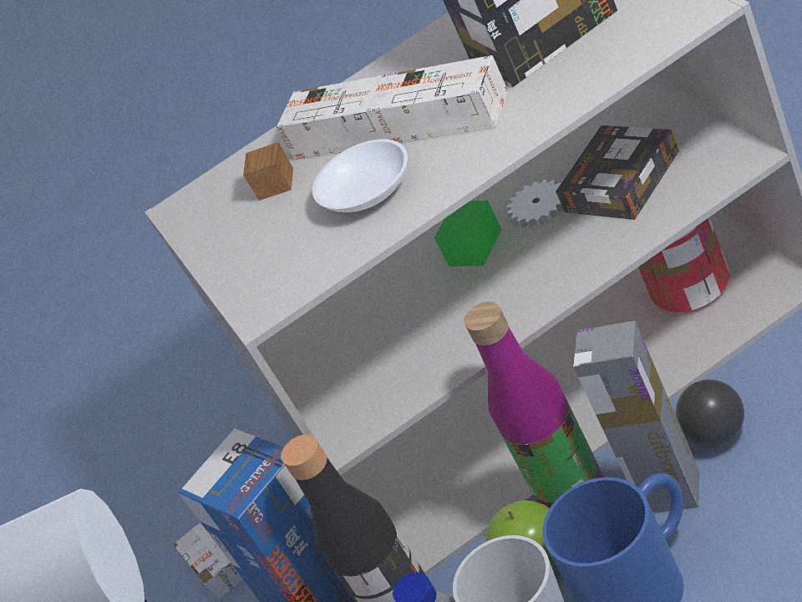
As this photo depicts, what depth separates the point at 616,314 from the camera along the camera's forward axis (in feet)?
4.868

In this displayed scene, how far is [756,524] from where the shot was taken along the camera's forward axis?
1.255 metres

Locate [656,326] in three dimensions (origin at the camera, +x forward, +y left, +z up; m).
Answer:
(1.452, -0.234, -0.023)

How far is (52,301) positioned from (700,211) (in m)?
0.898

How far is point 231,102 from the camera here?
6.821 ft

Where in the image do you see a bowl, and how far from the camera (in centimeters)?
(361, 176), 125.5 centimeters

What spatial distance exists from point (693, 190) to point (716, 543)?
0.965 ft

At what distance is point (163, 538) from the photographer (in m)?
1.519

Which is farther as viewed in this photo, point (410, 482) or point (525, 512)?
point (410, 482)

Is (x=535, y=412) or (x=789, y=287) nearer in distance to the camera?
(x=535, y=412)

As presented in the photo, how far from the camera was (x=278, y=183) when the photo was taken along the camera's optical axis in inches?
50.52

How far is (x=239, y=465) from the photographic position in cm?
124.5

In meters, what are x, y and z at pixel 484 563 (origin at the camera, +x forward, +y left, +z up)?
(1.207, -0.064, -0.200)

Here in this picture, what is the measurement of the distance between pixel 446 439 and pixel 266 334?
0.337m

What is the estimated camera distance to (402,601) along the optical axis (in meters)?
1.171

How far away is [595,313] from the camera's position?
149.6 cm

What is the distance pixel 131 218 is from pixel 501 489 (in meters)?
0.771

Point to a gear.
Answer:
[535,205]
